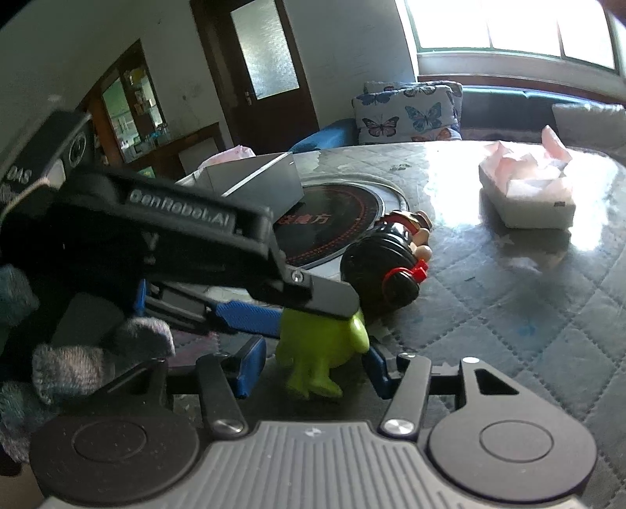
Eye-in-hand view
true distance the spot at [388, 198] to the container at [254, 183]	16.8 centimetres
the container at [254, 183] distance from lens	32.1 centimetres
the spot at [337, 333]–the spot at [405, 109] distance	163.2 centimetres
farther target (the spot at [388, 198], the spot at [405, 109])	the spot at [405, 109]
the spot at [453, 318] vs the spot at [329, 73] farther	the spot at [329, 73]
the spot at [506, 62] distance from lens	147.5 centimetres
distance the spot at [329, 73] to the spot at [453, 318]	210.4 centimetres
